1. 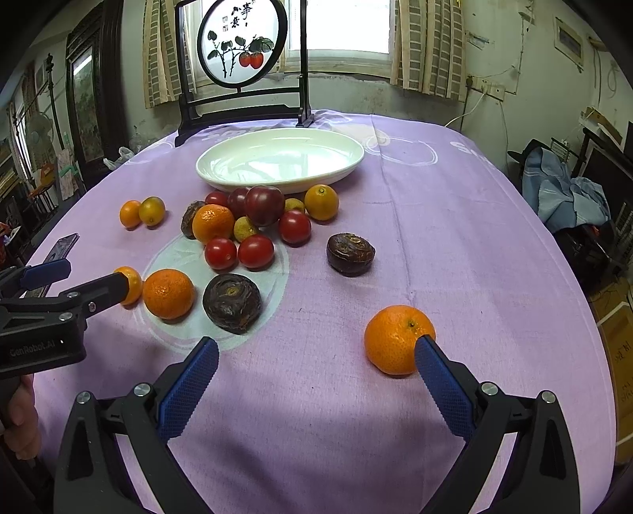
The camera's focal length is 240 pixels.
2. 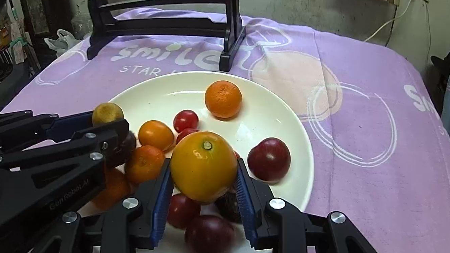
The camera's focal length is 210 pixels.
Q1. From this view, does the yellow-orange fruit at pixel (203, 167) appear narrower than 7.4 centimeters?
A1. yes

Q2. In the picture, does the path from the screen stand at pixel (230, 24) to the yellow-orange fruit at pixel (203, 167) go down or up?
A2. down

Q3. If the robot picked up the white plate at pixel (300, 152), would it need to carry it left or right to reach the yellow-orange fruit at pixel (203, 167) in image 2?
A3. left

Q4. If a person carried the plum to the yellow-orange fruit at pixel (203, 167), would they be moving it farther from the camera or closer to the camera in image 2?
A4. closer

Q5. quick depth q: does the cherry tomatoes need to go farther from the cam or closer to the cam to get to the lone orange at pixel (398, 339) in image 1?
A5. closer

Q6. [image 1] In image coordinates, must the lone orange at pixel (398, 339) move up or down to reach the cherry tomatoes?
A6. up

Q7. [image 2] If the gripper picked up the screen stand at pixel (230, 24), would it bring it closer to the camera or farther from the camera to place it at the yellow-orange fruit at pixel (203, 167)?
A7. closer

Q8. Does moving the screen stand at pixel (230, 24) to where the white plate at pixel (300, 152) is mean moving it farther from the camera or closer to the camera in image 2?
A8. closer

